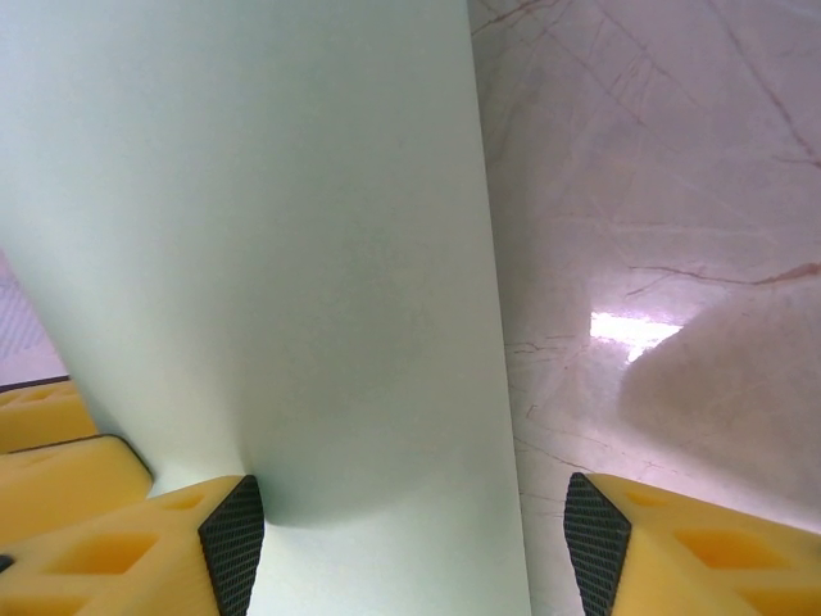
the sheet at [282, 257] relative to the jaws, all three axes please Left by 23 millimetres, up by 41 millimetres, forward by 16 millimetres.
